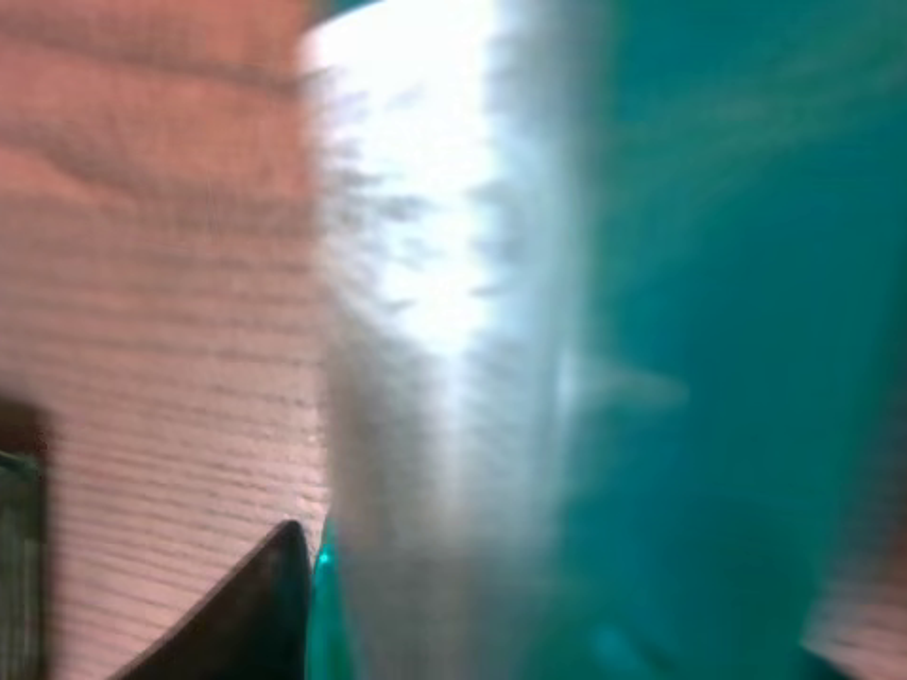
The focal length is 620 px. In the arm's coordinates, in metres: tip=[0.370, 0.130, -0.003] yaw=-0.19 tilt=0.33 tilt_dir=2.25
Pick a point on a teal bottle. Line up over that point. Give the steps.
Teal bottle: pixel (660, 191)
Spot straight below the gripper: (453, 537)
Error right in the picture ≈ 0.029 m
Error up in the picture ≈ 0.055 m
Picture right, in the arm's axes = (cos(yaw), sin(yaw)) = (cos(-0.19), sin(-0.19)) = (0.982, -0.189)
Picture up, in the arm's axes = (-sin(yaw), cos(yaw)) = (0.189, 0.982)
Move = error right × picture right + error up × picture up = 0.029 × (0.982, -0.189) + 0.055 × (0.189, 0.982) = (0.039, 0.049) m
Target = tip + move = (0.370, 0.130) + (0.039, 0.049) = (0.409, 0.179) m
Distance to move = √(0.039² + 0.049²) = 0.063 m
Lined up already (within 0.02 m)? 0.063 ≥ 0.02, so no
